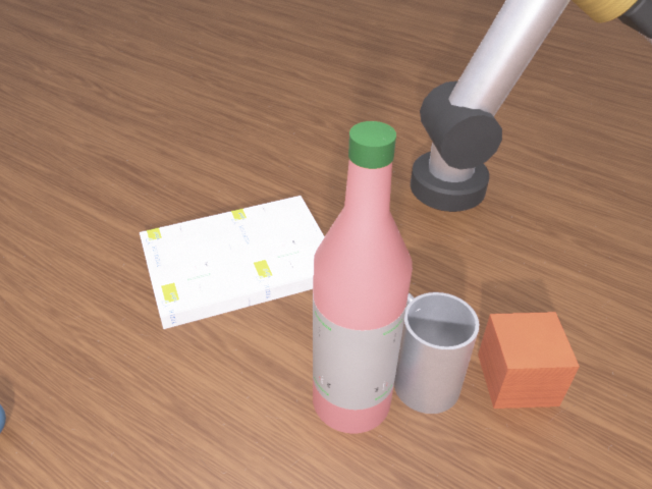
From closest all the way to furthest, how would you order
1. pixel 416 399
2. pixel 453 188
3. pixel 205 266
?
pixel 416 399 → pixel 205 266 → pixel 453 188

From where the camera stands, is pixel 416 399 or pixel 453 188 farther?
pixel 453 188

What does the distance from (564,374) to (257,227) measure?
380 millimetres

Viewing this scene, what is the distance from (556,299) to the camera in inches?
27.60

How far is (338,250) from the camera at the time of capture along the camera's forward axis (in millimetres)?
442

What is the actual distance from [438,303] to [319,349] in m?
0.129

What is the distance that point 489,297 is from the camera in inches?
27.57

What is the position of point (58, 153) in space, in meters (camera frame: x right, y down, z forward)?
(-0.394, -0.134, 0.895)

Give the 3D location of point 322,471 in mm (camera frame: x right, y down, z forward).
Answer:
(-3, 200, 545)

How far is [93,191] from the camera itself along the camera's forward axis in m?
0.831

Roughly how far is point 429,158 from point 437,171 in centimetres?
4.5

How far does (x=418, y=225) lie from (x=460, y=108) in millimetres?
154

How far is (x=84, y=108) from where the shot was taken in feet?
3.242

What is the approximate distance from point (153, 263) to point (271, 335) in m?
0.166

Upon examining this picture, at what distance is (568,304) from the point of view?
69.6 centimetres

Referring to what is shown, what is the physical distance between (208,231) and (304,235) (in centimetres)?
11.7

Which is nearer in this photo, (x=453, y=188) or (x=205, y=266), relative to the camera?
(x=205, y=266)

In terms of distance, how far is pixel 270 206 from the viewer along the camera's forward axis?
781mm

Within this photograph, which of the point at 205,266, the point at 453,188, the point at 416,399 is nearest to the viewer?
the point at 416,399

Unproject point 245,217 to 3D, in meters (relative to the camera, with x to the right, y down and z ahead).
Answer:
(-0.101, -0.034, 0.764)

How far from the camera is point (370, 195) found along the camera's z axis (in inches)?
16.15

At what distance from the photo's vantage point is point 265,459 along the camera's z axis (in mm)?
551
